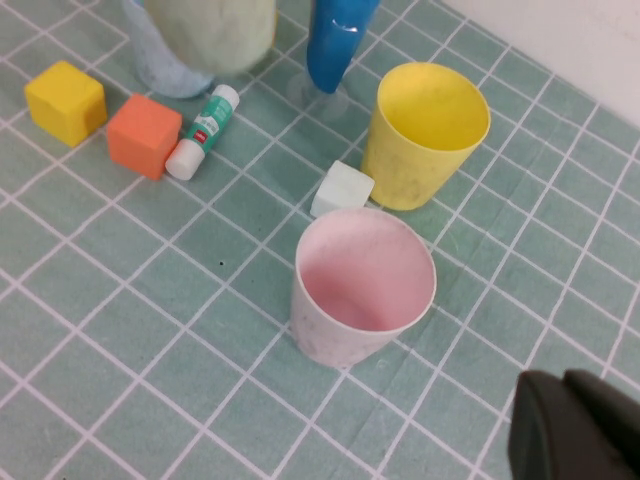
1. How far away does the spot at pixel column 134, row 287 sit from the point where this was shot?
39.4 centimetres
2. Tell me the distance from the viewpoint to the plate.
This image doesn't seem to have a plate in it.
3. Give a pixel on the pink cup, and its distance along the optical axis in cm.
column 365, row 285, 39.8 centimetres
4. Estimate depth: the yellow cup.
45.9 centimetres
